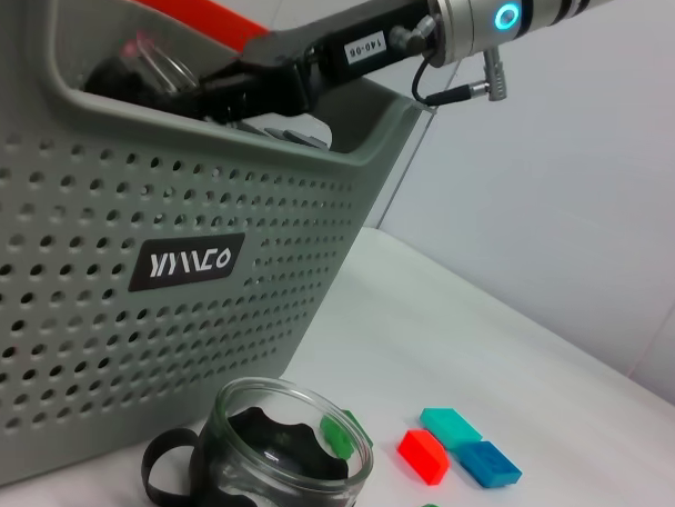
Input: How far apart are the surface at column 444, row 401 and the surface at column 566, row 499 in real space, point to point?
A) 74 mm B) 107 mm C) 225 mm D) 155 mm
Output: B
Input: Distance, the surface at column 133, row 9 to the surface at column 390, row 347?
A) 552 mm B) 328 mm
Output: B
Input: The surface at column 390, row 347: less than 200 mm from camera?
A) Yes B) No
Output: B
Input: I'd like to know the distance between the surface at column 426, row 386 and the surface at column 257, row 367.
A) 206 mm B) 54 mm C) 105 mm
Output: A
Input: From the viewpoint of this shot, is the surface at column 426, row 386 under 300 mm away?
A) Yes B) No
Output: B
Input: What's the depth to the surface at column 566, row 499?
A) 236 mm B) 464 mm
Output: B
Input: Along the camera's viewing axis, how much farther is the surface at column 343, row 396 than the surface at column 257, row 367?
A) 55 mm B) 132 mm C) 35 mm D) 85 mm
Output: D
